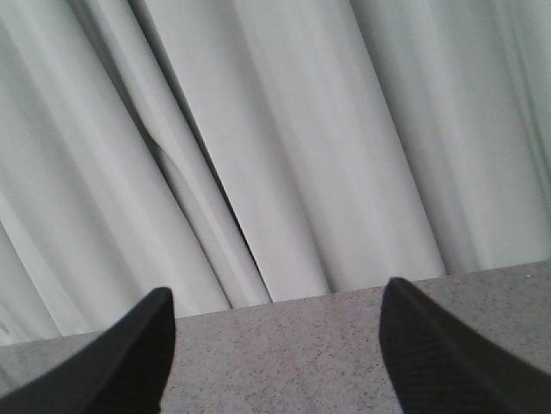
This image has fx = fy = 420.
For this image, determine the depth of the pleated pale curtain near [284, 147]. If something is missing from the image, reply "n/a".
586 mm.
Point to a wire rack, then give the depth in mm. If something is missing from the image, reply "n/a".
n/a
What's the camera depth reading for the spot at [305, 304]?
630 mm.
